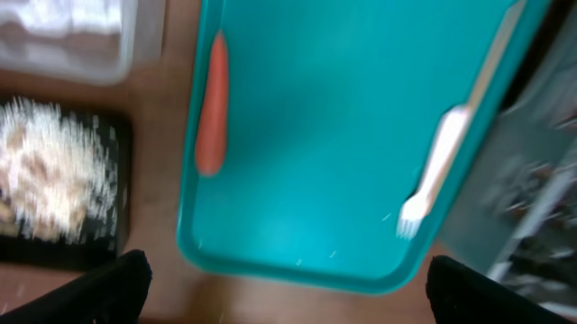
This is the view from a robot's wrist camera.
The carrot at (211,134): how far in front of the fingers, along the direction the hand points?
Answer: 0.20 metres
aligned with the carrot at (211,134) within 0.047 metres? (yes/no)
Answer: no
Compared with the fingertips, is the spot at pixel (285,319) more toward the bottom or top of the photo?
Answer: bottom
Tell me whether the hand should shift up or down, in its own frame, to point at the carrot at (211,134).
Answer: down
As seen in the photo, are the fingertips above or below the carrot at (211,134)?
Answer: below
